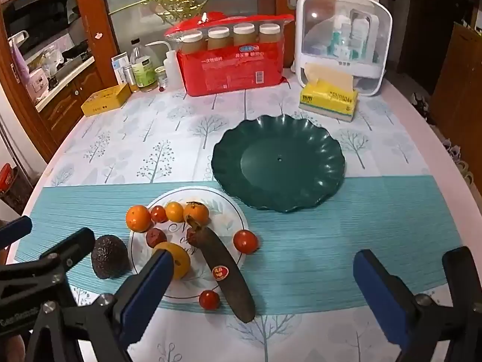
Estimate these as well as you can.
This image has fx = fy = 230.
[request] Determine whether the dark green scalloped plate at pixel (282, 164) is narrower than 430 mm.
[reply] yes
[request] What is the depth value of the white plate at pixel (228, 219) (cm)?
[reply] Estimated at 35.2 cm.
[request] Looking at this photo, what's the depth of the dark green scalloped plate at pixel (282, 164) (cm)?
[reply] Estimated at 41.4 cm.
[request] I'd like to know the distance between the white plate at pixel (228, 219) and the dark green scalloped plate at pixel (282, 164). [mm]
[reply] I'd say 142 mm.
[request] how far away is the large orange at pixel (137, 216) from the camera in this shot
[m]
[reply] 0.320 m, roughly.
